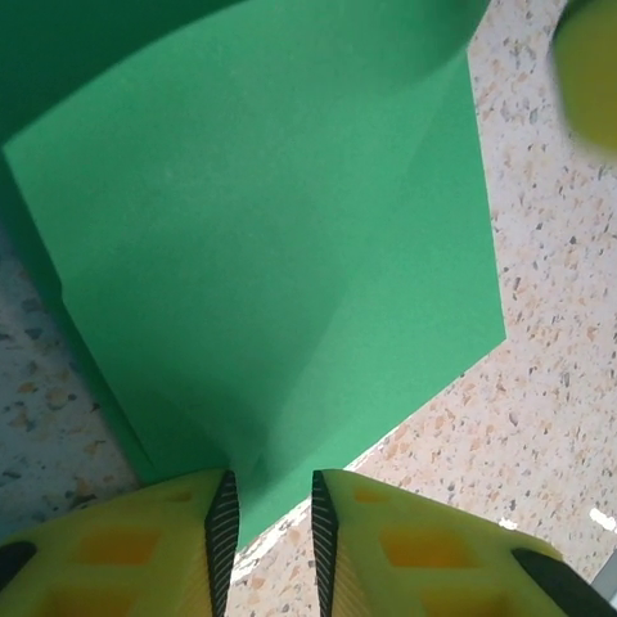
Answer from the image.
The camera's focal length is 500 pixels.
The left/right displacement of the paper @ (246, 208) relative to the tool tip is 0.005 m left.
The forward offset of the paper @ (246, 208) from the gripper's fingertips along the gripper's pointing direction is 0.014 m.
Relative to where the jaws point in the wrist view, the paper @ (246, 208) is 0.050 m up.
